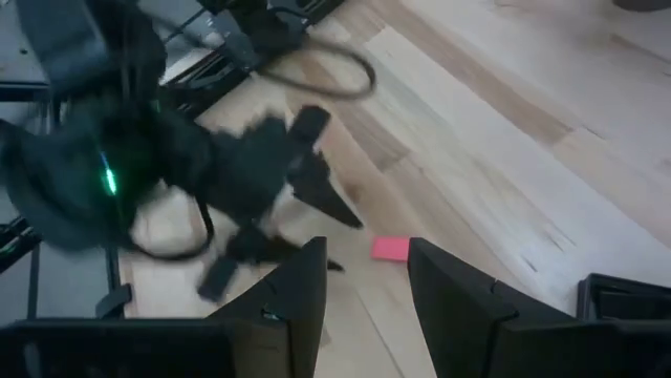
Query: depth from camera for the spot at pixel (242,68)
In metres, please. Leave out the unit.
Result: 0.521
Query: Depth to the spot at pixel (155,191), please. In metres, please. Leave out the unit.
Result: 0.243
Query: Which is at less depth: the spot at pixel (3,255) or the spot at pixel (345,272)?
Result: spot at pixel (345,272)
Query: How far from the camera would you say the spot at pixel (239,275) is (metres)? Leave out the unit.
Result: 0.384
